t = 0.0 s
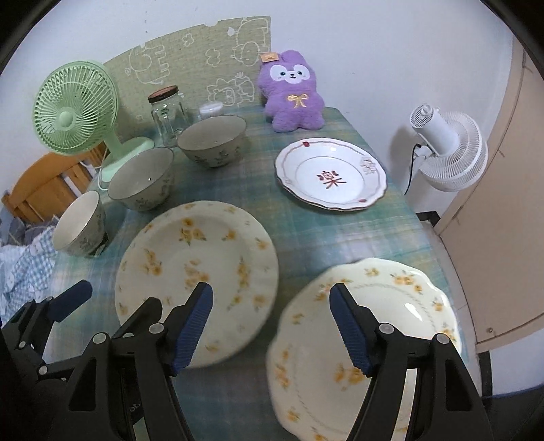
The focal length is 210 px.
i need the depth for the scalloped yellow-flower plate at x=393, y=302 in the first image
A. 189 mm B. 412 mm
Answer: A
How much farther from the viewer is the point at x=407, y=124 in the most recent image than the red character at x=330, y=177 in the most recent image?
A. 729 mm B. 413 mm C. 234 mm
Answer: C
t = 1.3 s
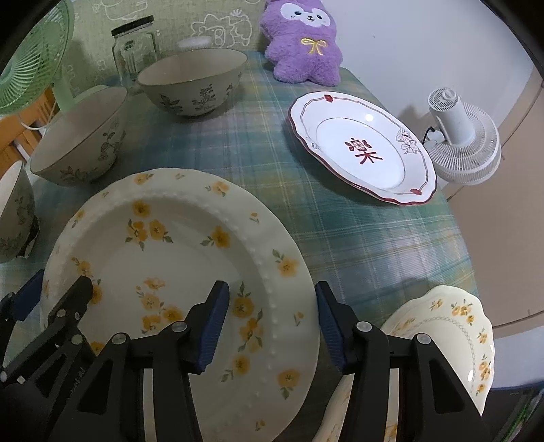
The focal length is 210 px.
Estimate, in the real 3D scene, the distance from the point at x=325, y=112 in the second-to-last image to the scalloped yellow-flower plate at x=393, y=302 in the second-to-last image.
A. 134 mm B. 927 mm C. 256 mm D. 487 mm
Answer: D
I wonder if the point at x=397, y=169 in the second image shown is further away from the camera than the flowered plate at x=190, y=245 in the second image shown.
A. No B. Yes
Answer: B
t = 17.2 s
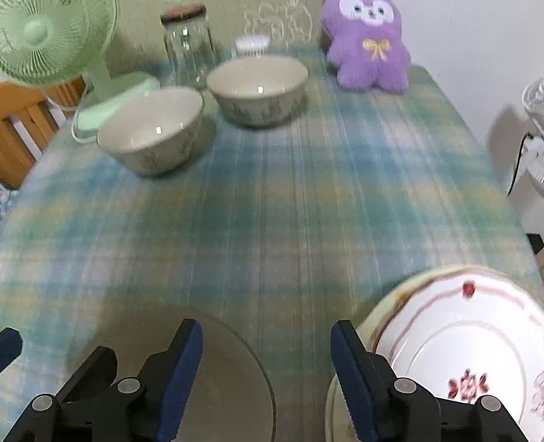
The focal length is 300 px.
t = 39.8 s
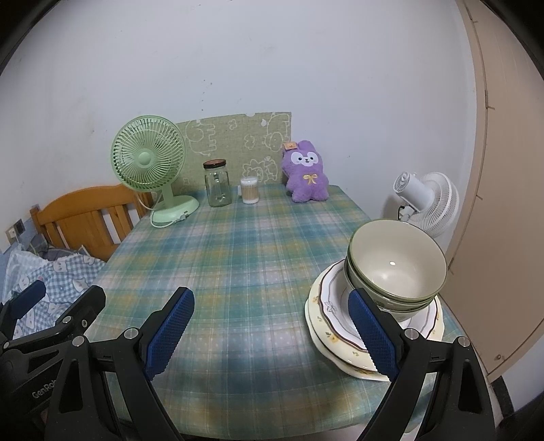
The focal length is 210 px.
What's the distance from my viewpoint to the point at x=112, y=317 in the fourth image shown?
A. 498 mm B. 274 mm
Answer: B
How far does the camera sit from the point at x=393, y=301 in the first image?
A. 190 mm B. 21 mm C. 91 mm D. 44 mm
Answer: A
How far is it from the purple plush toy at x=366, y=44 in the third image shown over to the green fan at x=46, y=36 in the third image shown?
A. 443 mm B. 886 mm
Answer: A
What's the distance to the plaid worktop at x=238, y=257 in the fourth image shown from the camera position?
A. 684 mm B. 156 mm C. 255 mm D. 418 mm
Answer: D
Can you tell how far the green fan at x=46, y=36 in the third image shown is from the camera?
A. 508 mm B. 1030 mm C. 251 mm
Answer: C
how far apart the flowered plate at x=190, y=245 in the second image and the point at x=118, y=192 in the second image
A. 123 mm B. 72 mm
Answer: B
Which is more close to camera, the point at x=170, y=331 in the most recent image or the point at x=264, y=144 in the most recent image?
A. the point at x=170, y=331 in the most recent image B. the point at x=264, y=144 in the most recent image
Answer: A
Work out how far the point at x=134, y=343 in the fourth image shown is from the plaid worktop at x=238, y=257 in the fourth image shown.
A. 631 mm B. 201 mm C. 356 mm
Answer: C
